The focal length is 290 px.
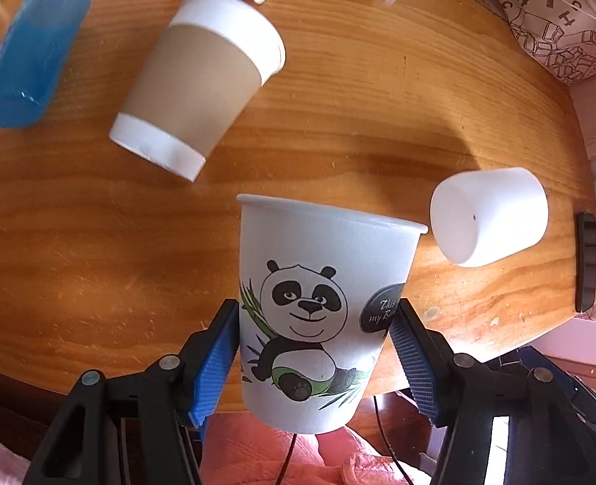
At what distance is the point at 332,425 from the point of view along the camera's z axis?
0.092 m

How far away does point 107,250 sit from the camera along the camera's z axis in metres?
0.143

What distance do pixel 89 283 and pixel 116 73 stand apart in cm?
13.9

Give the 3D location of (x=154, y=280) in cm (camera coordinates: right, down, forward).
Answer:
(-8.2, 2.2, 15.0)

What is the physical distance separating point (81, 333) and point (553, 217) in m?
0.459

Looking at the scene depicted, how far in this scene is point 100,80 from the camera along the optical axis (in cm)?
14.2

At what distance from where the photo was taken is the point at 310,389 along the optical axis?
0.282 ft

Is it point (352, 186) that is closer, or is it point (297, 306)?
point (297, 306)

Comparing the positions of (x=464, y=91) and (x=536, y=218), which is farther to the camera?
(x=464, y=91)

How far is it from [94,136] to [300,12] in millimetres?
180

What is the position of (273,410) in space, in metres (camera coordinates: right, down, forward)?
(-0.009, 0.061, 0.093)

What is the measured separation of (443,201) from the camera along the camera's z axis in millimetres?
169

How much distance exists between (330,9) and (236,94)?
6.00 inches

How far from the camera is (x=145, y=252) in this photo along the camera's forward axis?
14.9 cm

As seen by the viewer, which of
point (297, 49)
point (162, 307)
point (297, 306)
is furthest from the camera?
point (297, 49)

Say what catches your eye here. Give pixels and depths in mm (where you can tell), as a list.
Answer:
- blue case [31,58]
- brown-sleeved cup [199,81]: 106 mm
- patterned bag [561,35]
- white panda paper cup [316,293]: 79 mm

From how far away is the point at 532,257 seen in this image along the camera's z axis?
8.90 inches

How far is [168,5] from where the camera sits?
15.3 cm
